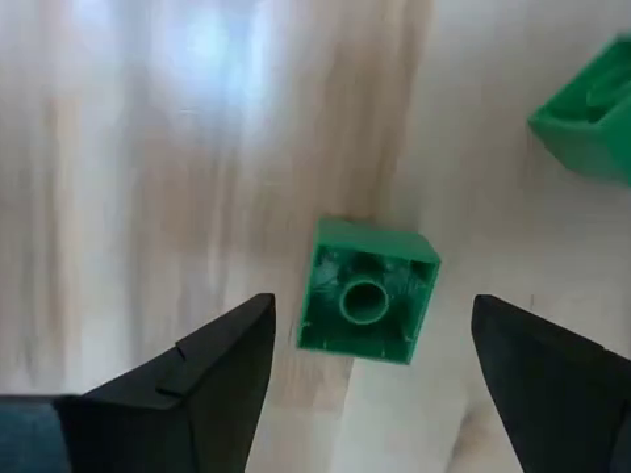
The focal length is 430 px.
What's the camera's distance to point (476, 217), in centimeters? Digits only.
12.2
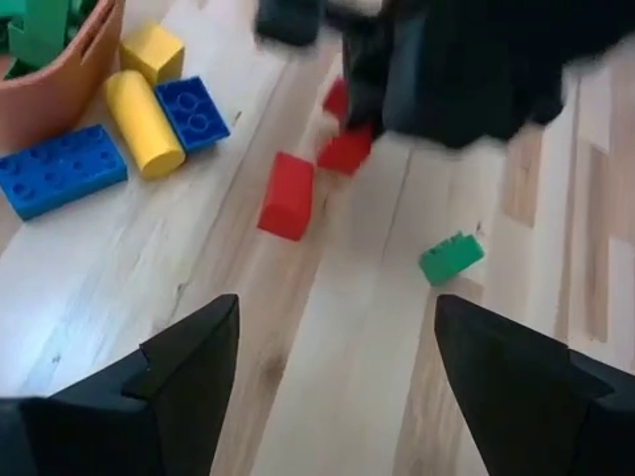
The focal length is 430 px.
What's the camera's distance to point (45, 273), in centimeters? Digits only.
23.4
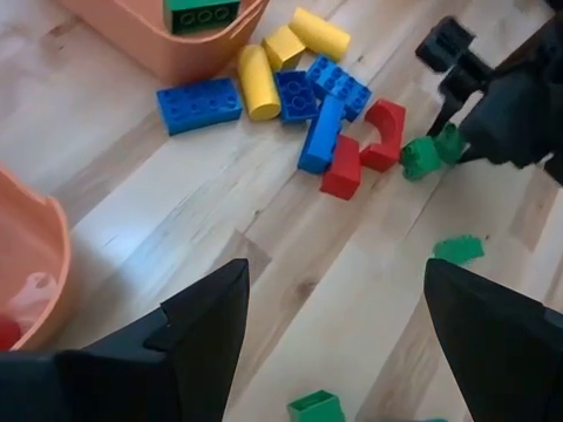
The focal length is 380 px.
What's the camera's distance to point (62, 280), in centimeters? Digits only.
17.0
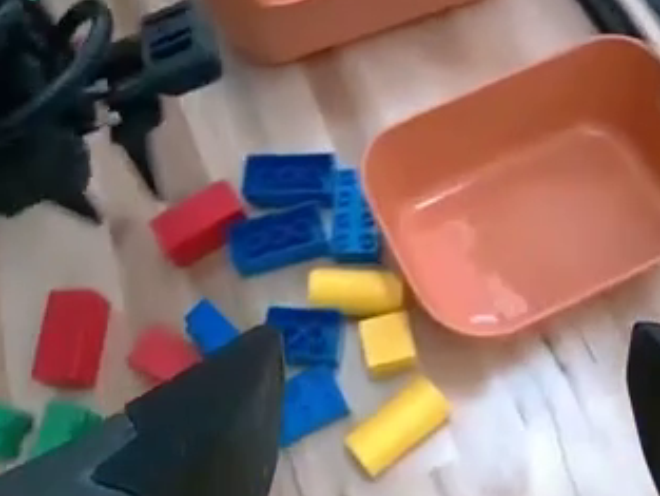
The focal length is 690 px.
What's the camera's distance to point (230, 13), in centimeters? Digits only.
49.2
